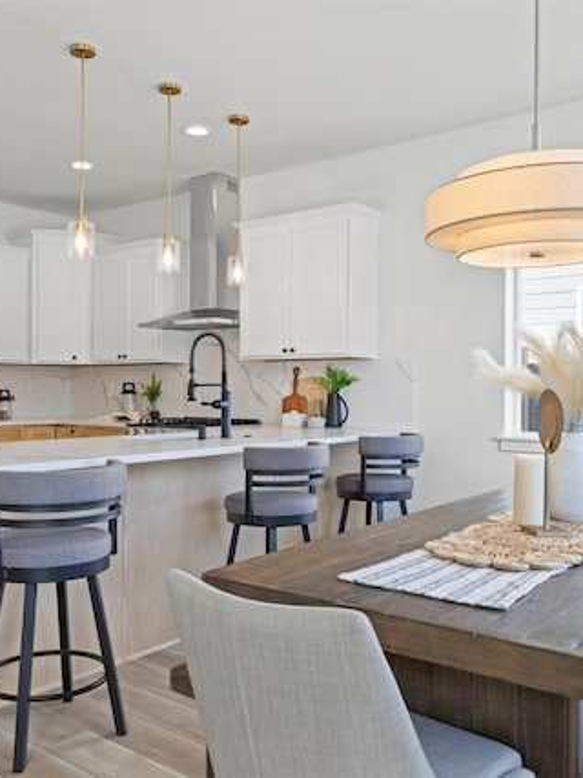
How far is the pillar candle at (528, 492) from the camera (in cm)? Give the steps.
Edges: (529, 454), (527, 529)
Real size ≈ 20.1 cm
Size in the image = √((529 - 527)² + (529 - 454)²) = 75 px
Focal length ≈ 740 px
Distance from the camera = focal length · real size / size in the image = 740 · 20.1 / 75 = 198.3 cm
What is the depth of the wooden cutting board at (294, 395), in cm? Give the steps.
Edges: (296, 365), (296, 413)
Real size ≈ 33.3 cm
Size in the image = 413 - 365 = 48 px
Distance from the camera = focal length · real size / size in the image = 740 · 33.3 / 48 = 513.4 cm
